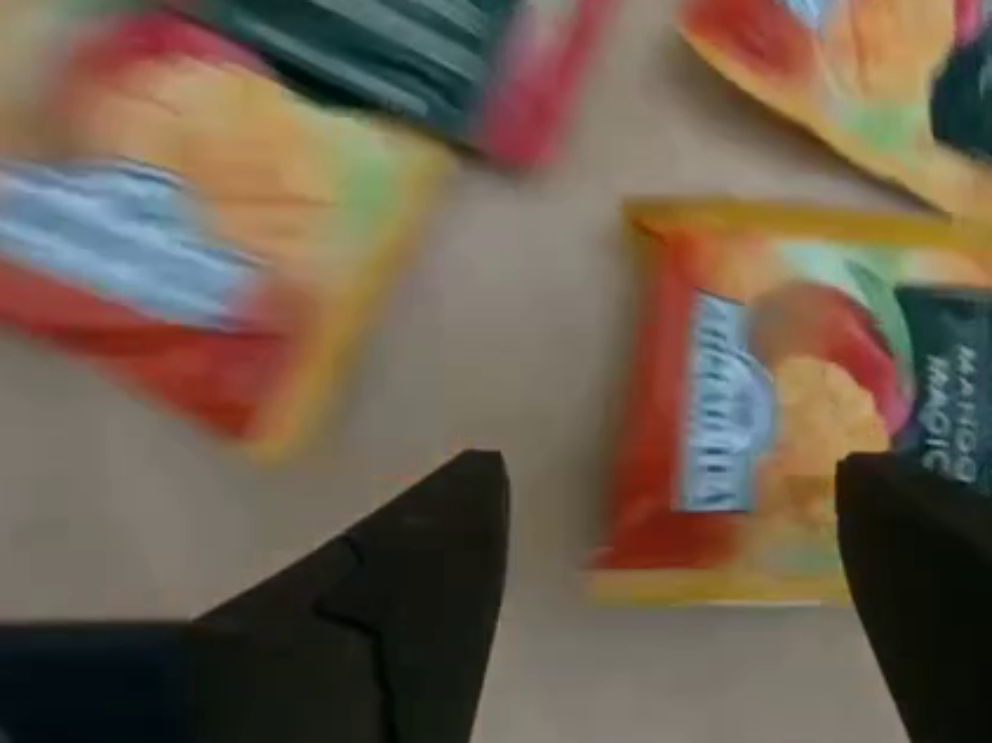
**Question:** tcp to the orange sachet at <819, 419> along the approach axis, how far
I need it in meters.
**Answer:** 0.010 m

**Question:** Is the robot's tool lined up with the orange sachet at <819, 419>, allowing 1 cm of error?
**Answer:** no

